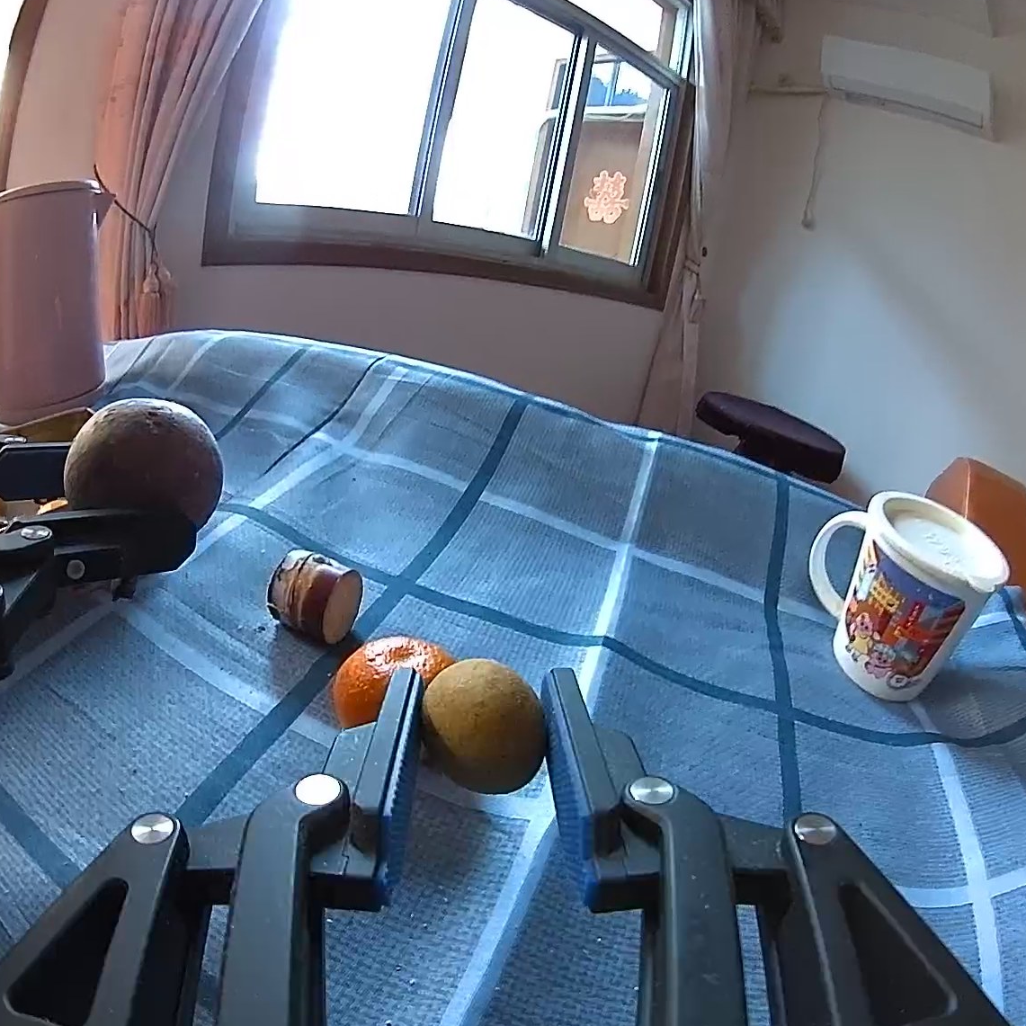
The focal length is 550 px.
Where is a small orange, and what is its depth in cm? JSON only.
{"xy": [359, 686], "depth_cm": 17.1}
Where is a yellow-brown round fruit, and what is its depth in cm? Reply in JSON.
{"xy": [483, 727], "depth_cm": 10.0}
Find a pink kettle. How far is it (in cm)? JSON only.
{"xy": [39, 334], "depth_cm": 36.0}
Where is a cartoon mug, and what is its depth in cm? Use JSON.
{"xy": [928, 568], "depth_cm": 20.5}
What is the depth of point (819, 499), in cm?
34.6
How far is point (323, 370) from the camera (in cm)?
43.8
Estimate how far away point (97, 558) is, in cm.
10.9
